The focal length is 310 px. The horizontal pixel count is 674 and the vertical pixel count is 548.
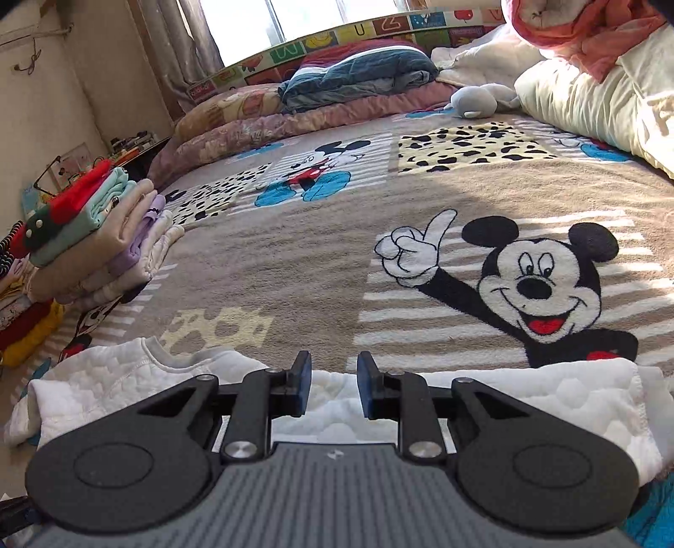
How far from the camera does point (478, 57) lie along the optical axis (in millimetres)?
699

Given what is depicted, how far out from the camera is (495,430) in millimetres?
55

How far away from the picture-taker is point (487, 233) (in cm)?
27.3

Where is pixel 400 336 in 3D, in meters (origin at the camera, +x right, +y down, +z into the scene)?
(0.048, 0.037, 0.216)

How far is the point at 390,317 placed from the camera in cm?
23.3

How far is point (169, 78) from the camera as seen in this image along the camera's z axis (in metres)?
1.249

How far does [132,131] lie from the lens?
1.600m

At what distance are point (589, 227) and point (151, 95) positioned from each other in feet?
6.993

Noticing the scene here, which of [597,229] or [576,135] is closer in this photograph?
[597,229]

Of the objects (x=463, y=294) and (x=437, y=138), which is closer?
(x=463, y=294)

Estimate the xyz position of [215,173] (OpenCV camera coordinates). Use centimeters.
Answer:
(-38.2, -35.8, 92.6)

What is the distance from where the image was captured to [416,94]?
2.747 ft

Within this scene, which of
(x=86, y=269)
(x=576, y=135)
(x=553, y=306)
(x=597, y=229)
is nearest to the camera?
(x=553, y=306)

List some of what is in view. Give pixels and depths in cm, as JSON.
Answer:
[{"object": "white garment", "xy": [547, 391], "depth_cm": 12.8}, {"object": "grey plush toy", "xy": [476, 101], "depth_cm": 59.5}, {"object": "blue folded quilt", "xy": [357, 72], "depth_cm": 87.5}]

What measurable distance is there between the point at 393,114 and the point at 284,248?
0.743m

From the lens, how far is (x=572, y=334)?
16.4 centimetres

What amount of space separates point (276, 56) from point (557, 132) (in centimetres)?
129.9

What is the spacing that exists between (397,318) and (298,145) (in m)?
0.762
